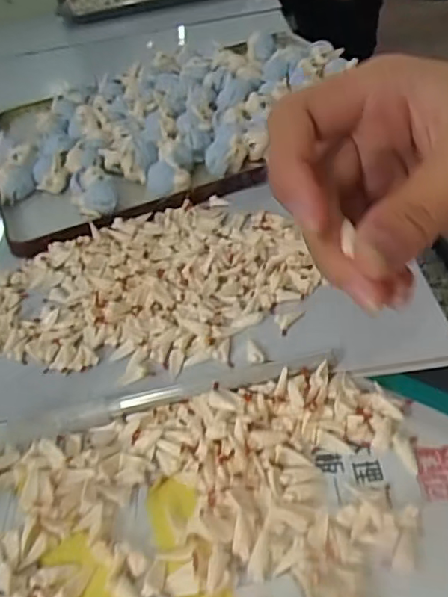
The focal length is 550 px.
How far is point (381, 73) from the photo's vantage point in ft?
0.601

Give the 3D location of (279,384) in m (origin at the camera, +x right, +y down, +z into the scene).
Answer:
(0.024, 0.037, 0.237)

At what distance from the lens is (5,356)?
10.96 inches

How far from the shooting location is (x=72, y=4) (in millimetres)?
820

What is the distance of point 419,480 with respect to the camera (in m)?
0.204

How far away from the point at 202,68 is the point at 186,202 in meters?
0.190

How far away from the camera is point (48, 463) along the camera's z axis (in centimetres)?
22.4

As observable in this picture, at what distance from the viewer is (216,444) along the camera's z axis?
0.223 m

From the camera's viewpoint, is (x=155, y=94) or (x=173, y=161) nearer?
(x=173, y=161)

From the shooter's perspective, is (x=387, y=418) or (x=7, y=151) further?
(x=7, y=151)

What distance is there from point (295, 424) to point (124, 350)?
9.4cm

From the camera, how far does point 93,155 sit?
397mm

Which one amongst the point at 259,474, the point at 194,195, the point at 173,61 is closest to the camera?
the point at 259,474

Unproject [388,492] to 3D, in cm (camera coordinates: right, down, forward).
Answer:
(5.9, 7.0, 20.1)

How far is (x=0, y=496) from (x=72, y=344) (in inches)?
3.16

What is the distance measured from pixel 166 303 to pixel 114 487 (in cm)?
9.9

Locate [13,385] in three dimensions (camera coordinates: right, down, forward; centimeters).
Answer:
(-10.2, 4.2, 26.6)

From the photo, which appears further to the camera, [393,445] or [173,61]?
[173,61]

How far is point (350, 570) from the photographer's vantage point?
7.08 inches

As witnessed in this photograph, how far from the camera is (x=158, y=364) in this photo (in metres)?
0.261

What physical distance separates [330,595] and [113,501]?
85 millimetres

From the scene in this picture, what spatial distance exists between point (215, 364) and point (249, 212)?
0.123 meters

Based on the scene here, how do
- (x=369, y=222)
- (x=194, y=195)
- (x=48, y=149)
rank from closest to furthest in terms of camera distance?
(x=369, y=222), (x=194, y=195), (x=48, y=149)
